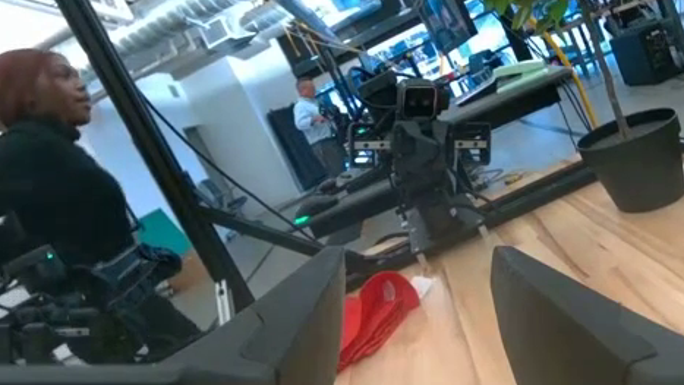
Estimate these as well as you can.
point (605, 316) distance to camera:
7cm
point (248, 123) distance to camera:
525cm
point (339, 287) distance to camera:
9cm
